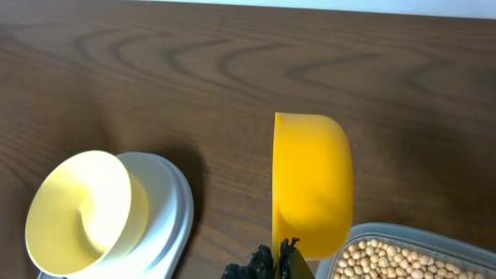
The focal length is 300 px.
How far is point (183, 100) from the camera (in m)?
0.408
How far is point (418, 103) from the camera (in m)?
0.326
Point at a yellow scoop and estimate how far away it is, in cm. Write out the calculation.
Location: (312, 164)
Opposite edges: (311, 258), (314, 115)
Size in pixels = √((314 - 311)² + (258 - 115)²) = 143 px
Real size ≈ 5.9 cm
Distance = focal length × real size / size in pixels = 300 × 5.9 / 143 = 12.4 cm
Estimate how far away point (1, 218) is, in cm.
41.3
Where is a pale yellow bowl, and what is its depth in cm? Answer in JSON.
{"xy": [87, 219], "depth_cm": 32.7}
